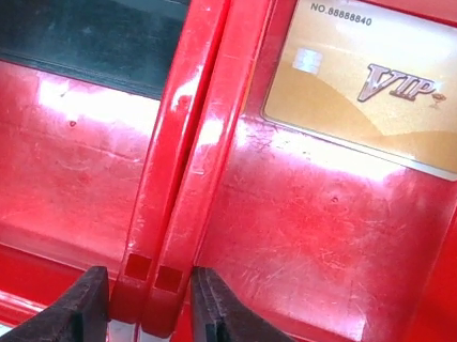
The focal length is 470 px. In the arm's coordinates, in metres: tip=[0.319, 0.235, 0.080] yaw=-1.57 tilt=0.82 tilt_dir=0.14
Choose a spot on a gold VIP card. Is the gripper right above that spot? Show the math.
Gold VIP card: pixel (387, 77)
Going straight down, the gripper lands at: (151, 276)
Gap right in the picture ~ 0.090 m
Gap up in the picture ~ 0.075 m
Picture right, in the arm's axes = (cos(yaw), sin(yaw)) = (cos(-1.57), sin(-1.57)) = (0.001, -1.000)
Picture up, in the arm's axes = (-sin(yaw), cos(yaw)) = (1.000, 0.001)
Move = gap right * picture right + gap up * picture up = 0.090 * (0.001, -1.000) + 0.075 * (1.000, 0.001) = (0.075, -0.090) m
New position = tip + move = (0.319, 0.235) + (0.075, -0.090) = (0.394, 0.145) m
Distance to move = sqrt(0.075**2 + (-0.090)**2) = 0.117 m
Lined up (within 0.02 m)? 0.117 >= 0.02, so no
